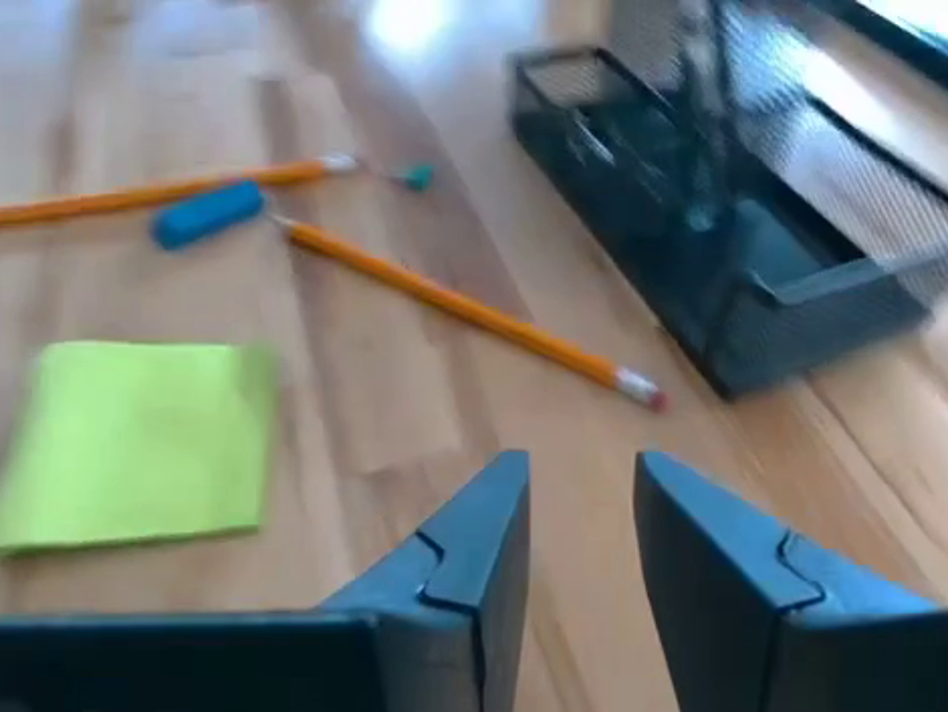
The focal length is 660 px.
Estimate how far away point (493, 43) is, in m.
0.418
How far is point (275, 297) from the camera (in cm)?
26.3
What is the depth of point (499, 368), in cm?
24.5
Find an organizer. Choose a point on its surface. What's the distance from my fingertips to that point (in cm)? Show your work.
Where the fingertips would meet: at (592, 475), depth ≈ 10.9 cm
Organizer: at (759, 224), depth ≈ 30.4 cm
Forward = object depth − fingertip depth = 30.4 − 10.9 = 19.5 cm
Right of the fingertips ≈ 9.6 cm
Down from the fingertips ≈ -8.3 cm
Total distance = √(forward² + right² + down²) = √(19.5² + 9.6² + (-8.3)²) = 23.3 cm
